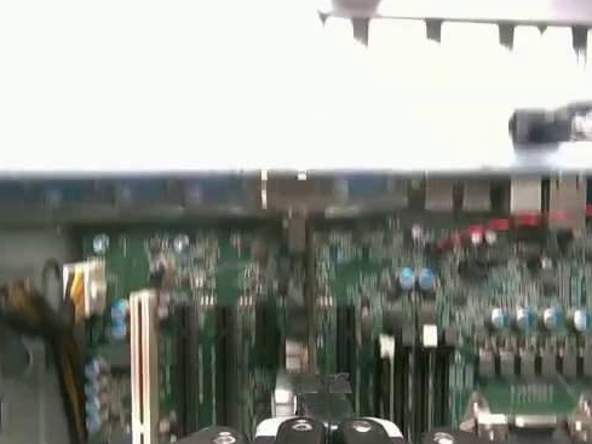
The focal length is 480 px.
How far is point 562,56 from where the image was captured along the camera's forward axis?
0.859ft

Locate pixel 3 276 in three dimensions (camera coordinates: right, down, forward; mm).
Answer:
(-119, 22, 191)

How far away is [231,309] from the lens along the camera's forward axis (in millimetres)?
242

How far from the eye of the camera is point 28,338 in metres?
0.20

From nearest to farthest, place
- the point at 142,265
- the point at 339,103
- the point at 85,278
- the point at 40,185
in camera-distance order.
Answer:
the point at 339,103 < the point at 40,185 < the point at 85,278 < the point at 142,265

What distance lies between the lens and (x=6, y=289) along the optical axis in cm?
17.9

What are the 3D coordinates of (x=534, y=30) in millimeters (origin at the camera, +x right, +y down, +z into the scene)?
(129, -104, 262)

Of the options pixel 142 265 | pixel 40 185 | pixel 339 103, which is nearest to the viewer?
pixel 339 103

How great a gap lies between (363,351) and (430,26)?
0.18 meters

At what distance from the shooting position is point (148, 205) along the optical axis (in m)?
0.14

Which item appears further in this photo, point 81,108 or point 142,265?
point 142,265

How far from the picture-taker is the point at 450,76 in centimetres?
26.2

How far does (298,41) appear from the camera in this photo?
0.26 metres

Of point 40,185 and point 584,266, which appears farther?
point 584,266

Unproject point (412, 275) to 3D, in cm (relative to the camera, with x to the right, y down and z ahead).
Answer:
(5.7, 2.7, 23.5)

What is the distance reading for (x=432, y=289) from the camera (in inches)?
9.47

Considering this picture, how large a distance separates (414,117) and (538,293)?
0.19m

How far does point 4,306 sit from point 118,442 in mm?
105

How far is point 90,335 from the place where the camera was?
243mm

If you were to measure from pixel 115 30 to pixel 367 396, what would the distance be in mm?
237

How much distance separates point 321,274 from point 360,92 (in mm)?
158

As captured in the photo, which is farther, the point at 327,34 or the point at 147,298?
the point at 327,34

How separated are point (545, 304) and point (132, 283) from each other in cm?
21.1
